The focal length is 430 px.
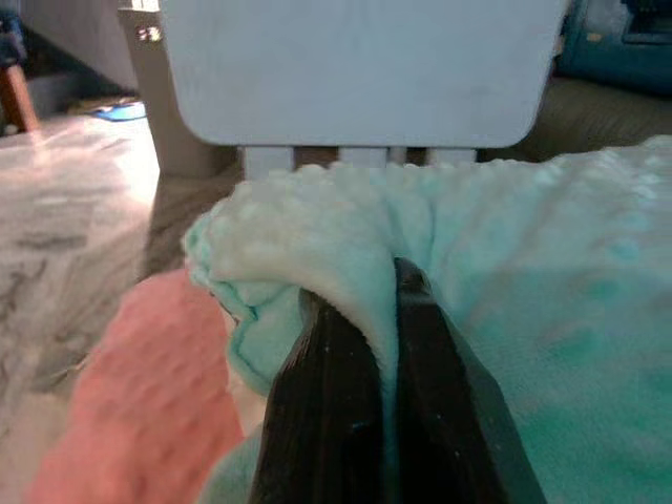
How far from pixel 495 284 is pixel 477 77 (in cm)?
35.8

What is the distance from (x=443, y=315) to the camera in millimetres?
73

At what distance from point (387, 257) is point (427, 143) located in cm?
36.0

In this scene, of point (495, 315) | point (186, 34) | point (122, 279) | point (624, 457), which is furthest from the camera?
point (122, 279)

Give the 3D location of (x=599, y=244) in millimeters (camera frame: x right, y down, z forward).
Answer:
(70, -2, 116)

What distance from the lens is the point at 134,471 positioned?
0.227 m

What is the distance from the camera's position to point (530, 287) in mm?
105

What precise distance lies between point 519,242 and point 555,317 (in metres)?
0.032

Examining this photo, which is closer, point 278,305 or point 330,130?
point 278,305

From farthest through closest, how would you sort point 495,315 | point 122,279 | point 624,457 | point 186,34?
point 122,279 → point 186,34 → point 495,315 → point 624,457

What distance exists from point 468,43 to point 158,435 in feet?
1.328

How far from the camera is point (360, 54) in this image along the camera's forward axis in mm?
387

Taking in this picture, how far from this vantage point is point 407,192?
139mm

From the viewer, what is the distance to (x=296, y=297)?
0.100 meters

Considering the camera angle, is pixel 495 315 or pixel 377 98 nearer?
pixel 495 315

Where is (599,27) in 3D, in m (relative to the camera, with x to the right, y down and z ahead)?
(0.631, -0.548, 1.042)

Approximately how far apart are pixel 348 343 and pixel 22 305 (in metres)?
1.115

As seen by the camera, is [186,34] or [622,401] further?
[186,34]

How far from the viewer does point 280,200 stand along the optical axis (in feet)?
0.401

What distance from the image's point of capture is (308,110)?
1.305ft

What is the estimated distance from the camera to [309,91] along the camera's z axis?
1.288 feet

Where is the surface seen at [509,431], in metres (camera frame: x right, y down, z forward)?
(0.025, 0.027, 0.063)

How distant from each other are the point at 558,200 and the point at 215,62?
33.4cm
